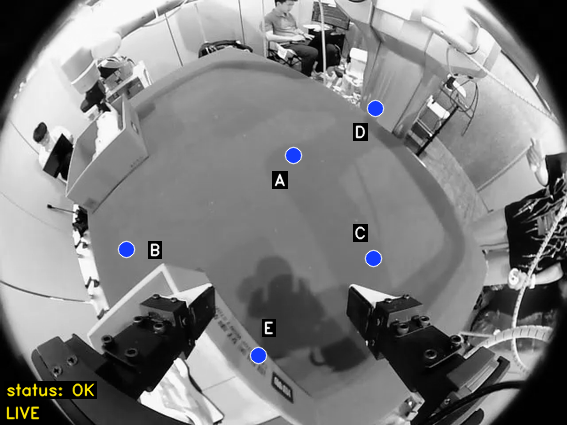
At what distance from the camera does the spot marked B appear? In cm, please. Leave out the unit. 36
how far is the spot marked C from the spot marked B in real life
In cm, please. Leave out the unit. 60
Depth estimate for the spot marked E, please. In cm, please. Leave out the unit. 26
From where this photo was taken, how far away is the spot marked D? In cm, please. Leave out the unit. 70
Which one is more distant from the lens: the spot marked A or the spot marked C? spot marked A
